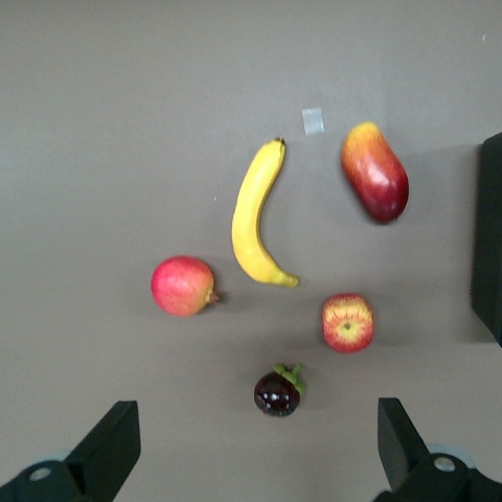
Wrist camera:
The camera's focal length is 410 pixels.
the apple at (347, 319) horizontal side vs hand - Right.
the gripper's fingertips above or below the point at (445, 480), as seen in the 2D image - Above.
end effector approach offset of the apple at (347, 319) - 32 cm.
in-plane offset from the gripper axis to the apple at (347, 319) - Right: 8 cm and down: 4 cm.
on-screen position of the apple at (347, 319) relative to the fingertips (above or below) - Above.
